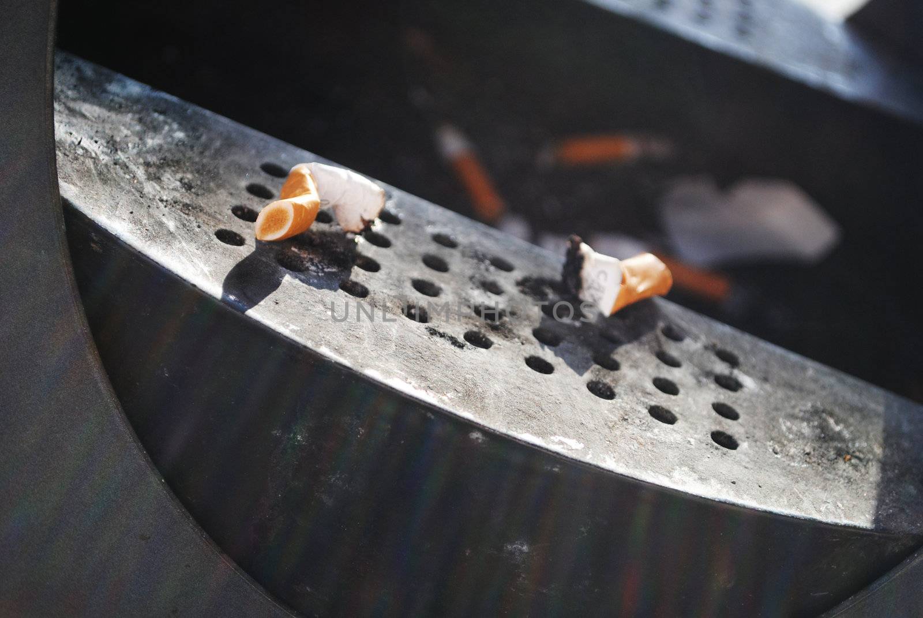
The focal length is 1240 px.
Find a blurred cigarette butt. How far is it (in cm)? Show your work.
Pixel: (608, 150)
Endpoints: (552, 152), (672, 147)
Size in the image = sqrt((672 - 552)**2 + (152 - 147)**2) = 120 px
Physical size ~ 3.9 cm
Depth = focal length * physical size / size in the image = 1240 * 3.9 / 120 = 40.3 cm
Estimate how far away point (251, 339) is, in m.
0.196
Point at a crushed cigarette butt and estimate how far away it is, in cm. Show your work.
Pixel: (310, 196)
Endpoints: (256, 217), (382, 188)
Size in the image = sqrt((382 - 256)**2 + (217 - 188)**2) = 129 px
Physical size ~ 2.4 cm
Depth = focal length * physical size / size in the image = 1240 * 2.4 / 129 = 23.1 cm
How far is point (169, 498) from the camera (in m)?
0.204
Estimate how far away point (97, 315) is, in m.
0.203
